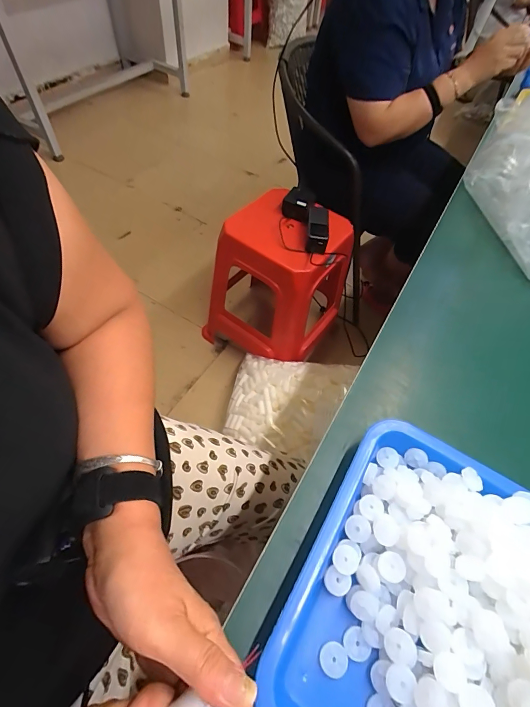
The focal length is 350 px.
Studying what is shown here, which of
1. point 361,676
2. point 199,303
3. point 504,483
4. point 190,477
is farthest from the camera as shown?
point 199,303

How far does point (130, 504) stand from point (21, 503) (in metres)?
0.064

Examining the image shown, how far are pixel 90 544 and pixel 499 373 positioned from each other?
573 millimetres

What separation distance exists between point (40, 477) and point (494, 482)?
37.3 centimetres

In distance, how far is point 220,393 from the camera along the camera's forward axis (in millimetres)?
1249

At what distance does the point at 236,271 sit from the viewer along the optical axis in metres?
1.315

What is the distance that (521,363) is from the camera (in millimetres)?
538

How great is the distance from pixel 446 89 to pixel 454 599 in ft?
3.671

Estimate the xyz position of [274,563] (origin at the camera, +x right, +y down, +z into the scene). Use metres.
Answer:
(0.008, 0.181, 0.306)

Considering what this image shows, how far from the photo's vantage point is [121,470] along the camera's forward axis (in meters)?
0.255

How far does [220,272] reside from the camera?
3.589 feet

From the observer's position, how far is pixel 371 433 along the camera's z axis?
344mm

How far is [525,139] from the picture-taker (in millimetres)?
568

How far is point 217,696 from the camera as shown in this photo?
182mm

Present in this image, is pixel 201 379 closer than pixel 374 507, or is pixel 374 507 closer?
pixel 374 507

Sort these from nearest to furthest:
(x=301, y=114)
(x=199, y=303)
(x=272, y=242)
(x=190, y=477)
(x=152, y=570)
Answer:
(x=152, y=570) < (x=190, y=477) < (x=272, y=242) < (x=301, y=114) < (x=199, y=303)

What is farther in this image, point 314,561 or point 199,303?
point 199,303

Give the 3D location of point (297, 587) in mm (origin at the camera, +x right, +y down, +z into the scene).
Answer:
(25, 179, 272)

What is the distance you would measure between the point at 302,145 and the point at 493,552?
1.305m

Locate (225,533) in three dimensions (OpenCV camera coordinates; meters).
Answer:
(-0.061, 0.279, 0.552)

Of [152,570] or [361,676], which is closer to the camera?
[152,570]

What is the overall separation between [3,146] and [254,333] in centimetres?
96.9

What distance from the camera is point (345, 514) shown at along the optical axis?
31.1 cm
